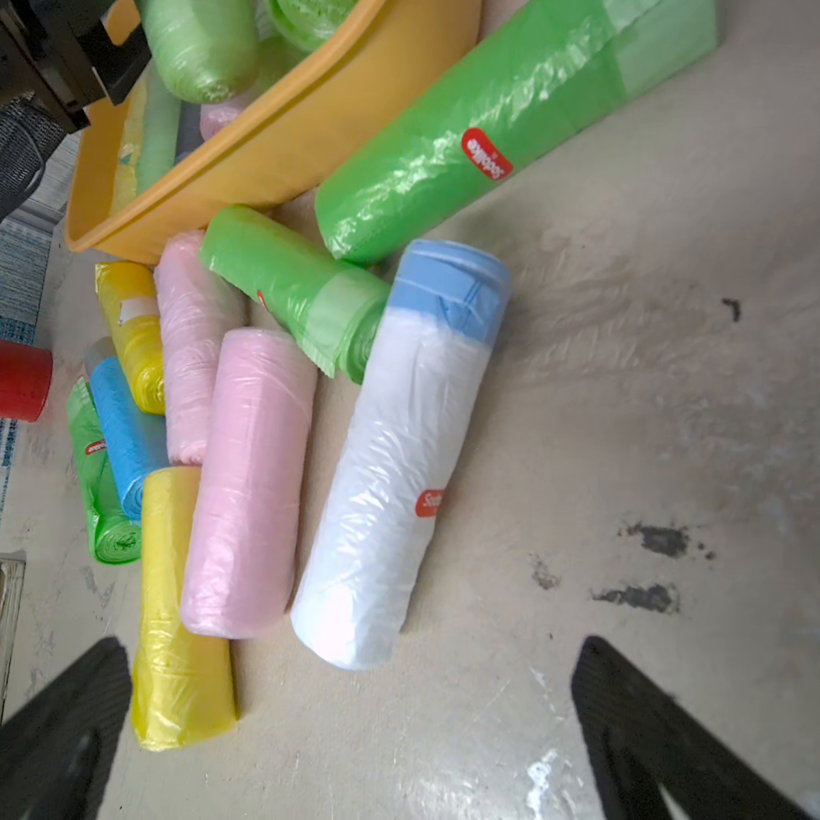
(1) Which horizontal direction in the frame leads the light green roll near (x=113, y=534) to the pale pink roll near (x=245, y=514)?
Options: right | left
Solution: right
(2) Would moving the gripper ahead by 7 centimetres carry its fingertips past the pale pink roll near (x=245, y=514)?
Options: Yes | No
Solution: No
